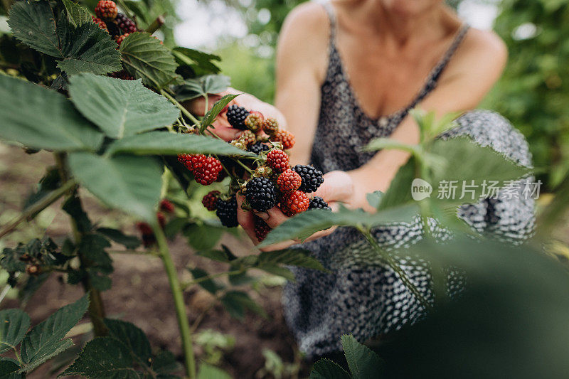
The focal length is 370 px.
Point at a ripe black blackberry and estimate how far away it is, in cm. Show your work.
Location: (261, 194)
Edges: (252, 178), (268, 209)
Span in pixels = √((268 − 252)² + (209 − 178)²) = 35 px
True span ≈ 2.3 cm
Depth = focal length × true span / span in pixels = 370 × 2.3 / 35 = 24.3 cm
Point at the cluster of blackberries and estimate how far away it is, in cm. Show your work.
Location: (257, 172)
Edges: (179, 155), (328, 207)
Span in pixels = √((328 − 179)² + (207 − 155)²) = 158 px
True span ≈ 11.3 cm
Depth = focal length × true span / span in pixels = 370 × 11.3 / 158 = 26.5 cm
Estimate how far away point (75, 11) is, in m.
0.223
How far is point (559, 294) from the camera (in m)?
0.130
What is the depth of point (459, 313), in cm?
13.7
